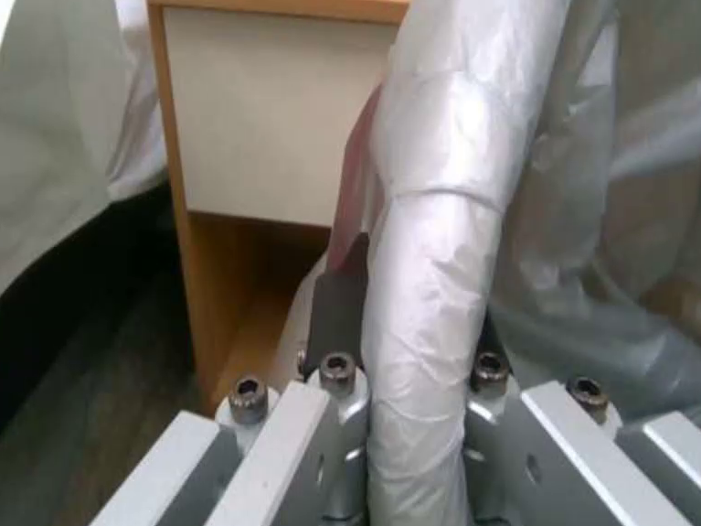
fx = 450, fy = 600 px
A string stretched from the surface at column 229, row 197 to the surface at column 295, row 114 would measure 95 mm.
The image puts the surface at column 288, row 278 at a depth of 719 mm.
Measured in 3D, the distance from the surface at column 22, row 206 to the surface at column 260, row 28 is 193 mm.
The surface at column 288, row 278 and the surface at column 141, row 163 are 293 mm apart.
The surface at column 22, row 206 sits 255 mm from the camera.
